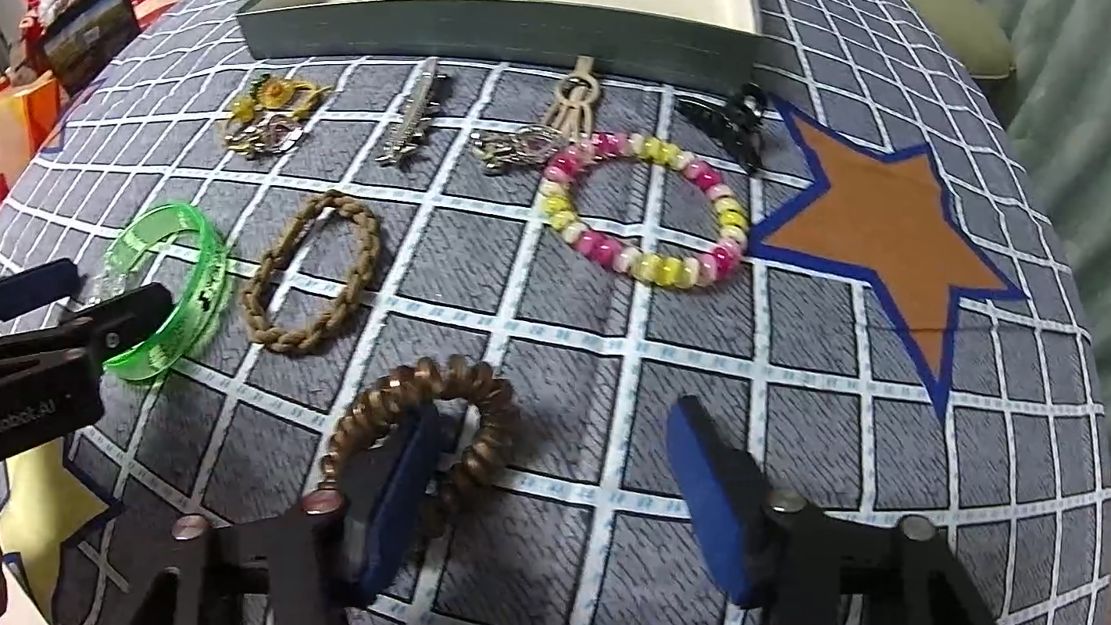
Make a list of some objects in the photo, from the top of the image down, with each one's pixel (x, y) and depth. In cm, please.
beige cord keychain: [576, 94], 19.7 cm
black hair claw clip: [735, 123], 17.1 cm
silver hair clip: [406, 137], 18.0 cm
silver hair clip: [530, 145], 17.7 cm
colorful beaded bracelet: [704, 269], 14.5 cm
brown coil hair tie: [377, 408], 11.6 cm

